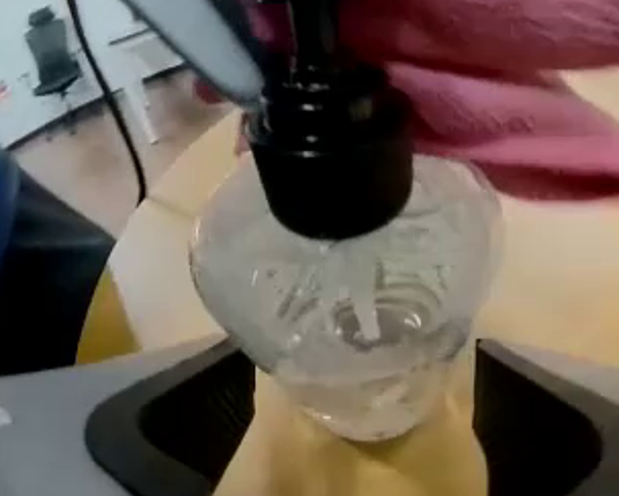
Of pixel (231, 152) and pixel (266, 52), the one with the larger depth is pixel (231, 152).
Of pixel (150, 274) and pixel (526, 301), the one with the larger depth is pixel (150, 274).
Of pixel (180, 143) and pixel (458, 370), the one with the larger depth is pixel (180, 143).
